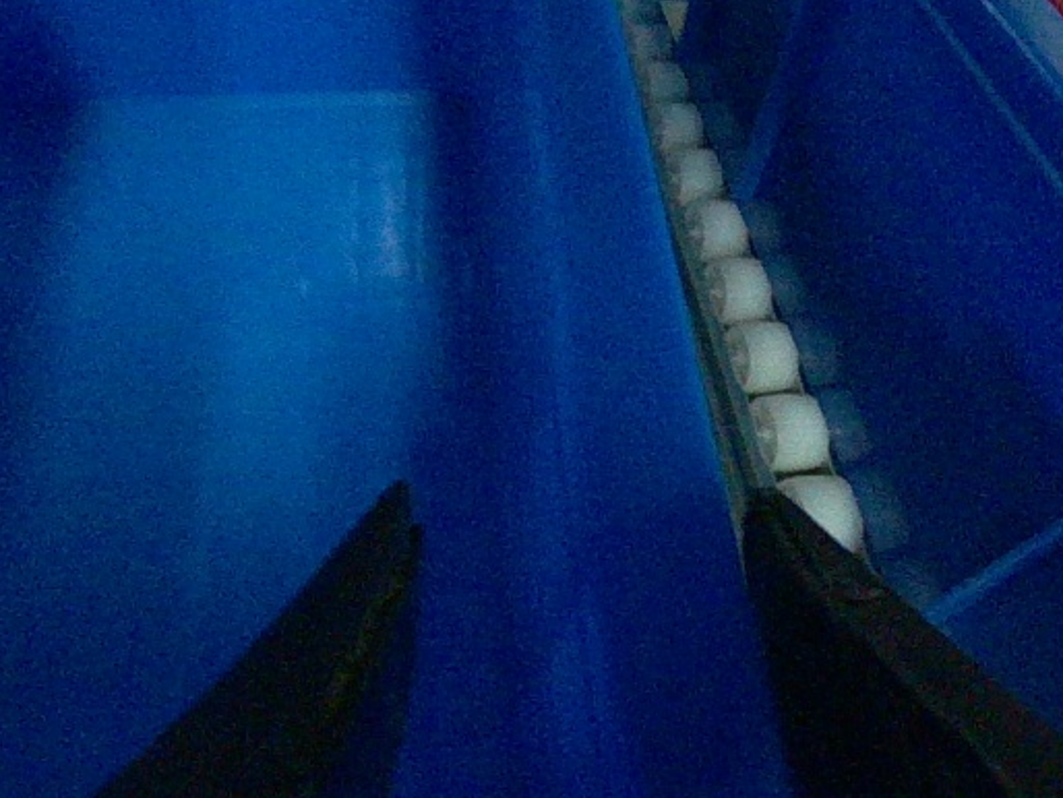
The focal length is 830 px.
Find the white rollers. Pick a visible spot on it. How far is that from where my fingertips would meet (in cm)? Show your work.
Where the fingertips would meet: at (584, 505), depth ≈ 10.1 cm
White rollers: at (745, 325), depth ≈ 34.2 cm
Ahead = object depth − fingertip depth = 34.2 − 10.1 = 24.1 cm
Right of the fingertips ≈ 8.8 cm
Down from the fingertips ≈ -2.0 cm
Total distance = √(ahead² + right² + down²) = √(24.1² + 8.8² + (-2.0)²) = 25.7 cm
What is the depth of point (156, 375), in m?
0.27
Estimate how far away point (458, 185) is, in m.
0.34
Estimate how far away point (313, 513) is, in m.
0.25
